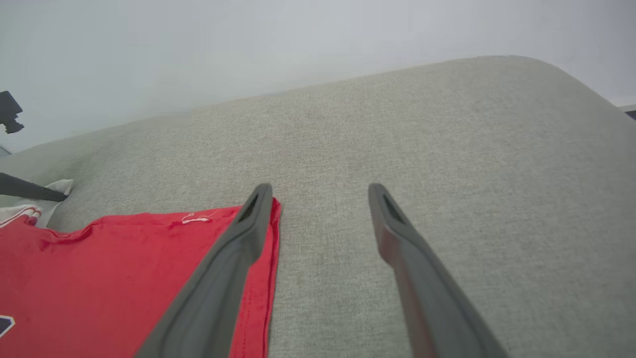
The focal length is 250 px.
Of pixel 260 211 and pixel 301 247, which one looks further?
pixel 301 247

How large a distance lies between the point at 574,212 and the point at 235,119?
36.0cm

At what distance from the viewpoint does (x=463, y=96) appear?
27.7 cm

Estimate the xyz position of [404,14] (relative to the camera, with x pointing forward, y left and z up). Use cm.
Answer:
(43.4, -15.9, 29.4)

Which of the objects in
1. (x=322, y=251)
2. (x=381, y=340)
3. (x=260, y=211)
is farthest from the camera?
(x=322, y=251)

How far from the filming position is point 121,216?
0.781 ft

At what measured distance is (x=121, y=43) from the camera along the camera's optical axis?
1.518 feet

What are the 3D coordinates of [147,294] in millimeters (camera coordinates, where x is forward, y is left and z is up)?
(181, 130, -90)

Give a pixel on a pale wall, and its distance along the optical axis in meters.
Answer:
(248, 40), 0.464 meters

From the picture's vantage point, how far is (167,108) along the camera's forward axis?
1.870ft

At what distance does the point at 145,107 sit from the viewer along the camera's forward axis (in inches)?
22.43

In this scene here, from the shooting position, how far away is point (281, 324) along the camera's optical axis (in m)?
0.156

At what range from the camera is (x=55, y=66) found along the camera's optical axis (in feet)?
1.615

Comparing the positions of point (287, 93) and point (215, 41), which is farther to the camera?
point (215, 41)

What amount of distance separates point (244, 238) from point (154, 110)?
0.641 metres

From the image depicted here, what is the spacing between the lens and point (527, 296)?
0.143 metres

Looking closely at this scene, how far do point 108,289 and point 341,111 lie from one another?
28.3 centimetres

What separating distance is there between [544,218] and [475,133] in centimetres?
9.5
